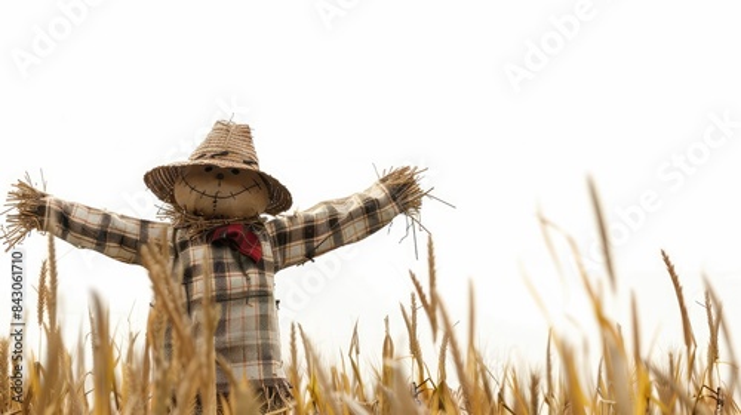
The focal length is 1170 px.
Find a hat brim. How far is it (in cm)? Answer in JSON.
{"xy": [174, 172], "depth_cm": 302.6}
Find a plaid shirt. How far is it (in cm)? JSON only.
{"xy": [231, 267], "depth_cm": 288.2}
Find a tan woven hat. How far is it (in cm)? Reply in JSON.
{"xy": [221, 156], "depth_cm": 296.3}
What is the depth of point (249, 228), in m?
2.955
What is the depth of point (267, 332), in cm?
287.5
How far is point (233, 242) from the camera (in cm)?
289.9
